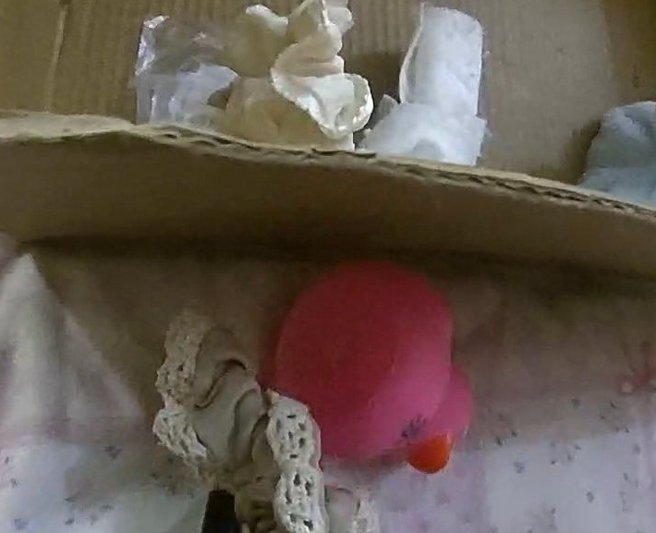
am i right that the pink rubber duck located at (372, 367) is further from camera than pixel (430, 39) No.
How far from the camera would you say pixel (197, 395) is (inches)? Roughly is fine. 4
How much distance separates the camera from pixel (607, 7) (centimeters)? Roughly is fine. 21
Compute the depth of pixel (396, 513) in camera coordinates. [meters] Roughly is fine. 0.13
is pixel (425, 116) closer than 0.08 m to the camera No.
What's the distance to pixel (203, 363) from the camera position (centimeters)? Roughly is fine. 10
